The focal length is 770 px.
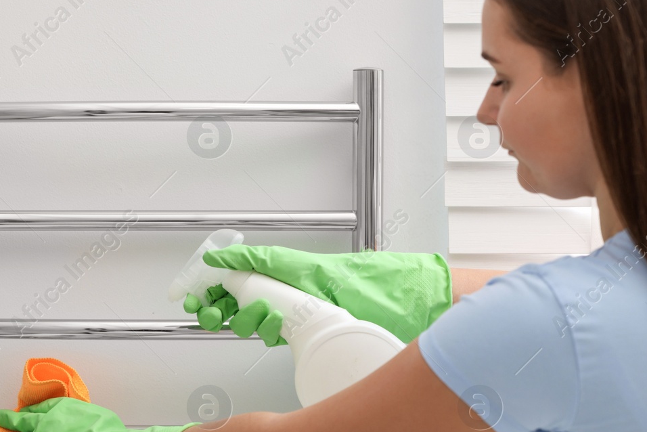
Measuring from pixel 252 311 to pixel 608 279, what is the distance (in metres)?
0.38

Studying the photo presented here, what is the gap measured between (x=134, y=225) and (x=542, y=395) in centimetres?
61

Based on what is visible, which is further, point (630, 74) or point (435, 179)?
point (435, 179)

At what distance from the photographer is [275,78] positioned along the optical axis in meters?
1.00

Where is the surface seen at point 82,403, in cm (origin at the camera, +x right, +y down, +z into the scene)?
(-27, 21, 86)

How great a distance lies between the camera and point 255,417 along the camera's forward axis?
0.59 meters

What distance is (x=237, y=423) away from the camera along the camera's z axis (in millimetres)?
595

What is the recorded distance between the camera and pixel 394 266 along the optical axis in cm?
85

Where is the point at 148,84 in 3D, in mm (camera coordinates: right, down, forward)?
(-223, -166, 1002)

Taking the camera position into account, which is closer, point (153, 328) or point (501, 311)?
point (501, 311)

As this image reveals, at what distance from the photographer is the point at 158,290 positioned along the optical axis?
991 millimetres

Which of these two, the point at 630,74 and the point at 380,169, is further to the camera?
the point at 380,169

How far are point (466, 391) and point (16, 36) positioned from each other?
781mm

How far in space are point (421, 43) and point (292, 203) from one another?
0.87 feet

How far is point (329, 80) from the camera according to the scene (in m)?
1.00

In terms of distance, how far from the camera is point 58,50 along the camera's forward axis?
1.00 m

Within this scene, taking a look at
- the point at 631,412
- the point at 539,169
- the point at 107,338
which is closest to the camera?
the point at 631,412

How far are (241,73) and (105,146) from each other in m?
0.20

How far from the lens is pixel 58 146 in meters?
1.00

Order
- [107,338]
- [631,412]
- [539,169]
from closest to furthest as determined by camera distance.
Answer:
[631,412] → [539,169] → [107,338]

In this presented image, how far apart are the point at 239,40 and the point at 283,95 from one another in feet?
0.29

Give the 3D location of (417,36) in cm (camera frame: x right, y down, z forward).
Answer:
(12, -23, 100)

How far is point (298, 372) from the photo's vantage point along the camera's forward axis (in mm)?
750
